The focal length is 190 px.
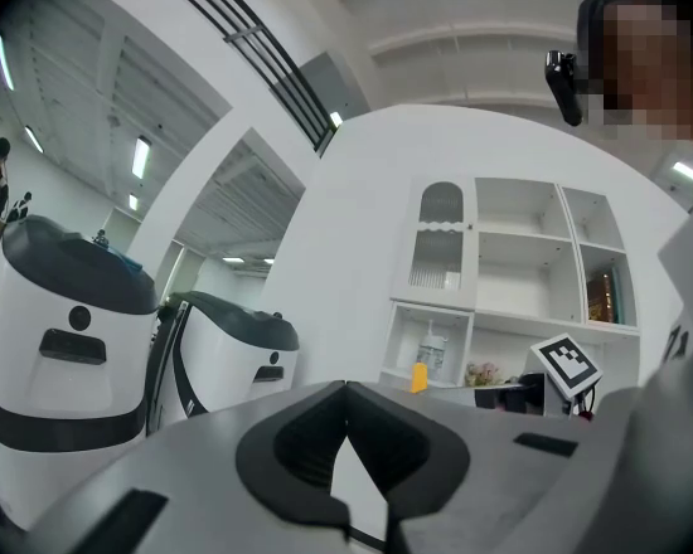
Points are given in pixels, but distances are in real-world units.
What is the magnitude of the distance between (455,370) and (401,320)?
0.950 feet

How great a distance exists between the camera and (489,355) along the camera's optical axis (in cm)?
65.3

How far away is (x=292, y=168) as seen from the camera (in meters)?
1.672

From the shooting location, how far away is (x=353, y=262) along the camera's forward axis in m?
1.173

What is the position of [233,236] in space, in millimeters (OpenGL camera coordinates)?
(-2593, 975, -4005)

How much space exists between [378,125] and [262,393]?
257.4 cm

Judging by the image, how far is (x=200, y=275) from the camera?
17.946 feet

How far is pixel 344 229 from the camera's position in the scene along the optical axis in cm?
133.0

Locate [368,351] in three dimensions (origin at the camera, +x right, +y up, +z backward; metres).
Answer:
(0.111, -0.373, -0.901)

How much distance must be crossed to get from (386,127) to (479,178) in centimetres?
151.1

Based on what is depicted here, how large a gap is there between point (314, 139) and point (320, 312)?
221.5 centimetres

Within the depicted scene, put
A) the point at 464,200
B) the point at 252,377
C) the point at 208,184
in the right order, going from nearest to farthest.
1. the point at 252,377
2. the point at 464,200
3. the point at 208,184

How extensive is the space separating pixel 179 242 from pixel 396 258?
6924mm

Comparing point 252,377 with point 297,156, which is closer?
point 252,377

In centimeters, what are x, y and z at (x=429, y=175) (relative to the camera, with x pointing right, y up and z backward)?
(41.0, 51.2, -85.9)

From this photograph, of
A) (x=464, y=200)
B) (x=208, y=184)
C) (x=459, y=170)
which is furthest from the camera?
(x=208, y=184)

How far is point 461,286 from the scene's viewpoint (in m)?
0.592

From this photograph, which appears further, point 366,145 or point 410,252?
point 366,145

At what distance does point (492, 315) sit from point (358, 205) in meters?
1.125

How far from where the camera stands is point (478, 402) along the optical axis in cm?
12.5

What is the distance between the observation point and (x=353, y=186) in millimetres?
1497

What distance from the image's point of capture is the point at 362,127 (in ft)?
6.488

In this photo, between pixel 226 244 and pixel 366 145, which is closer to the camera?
pixel 366 145
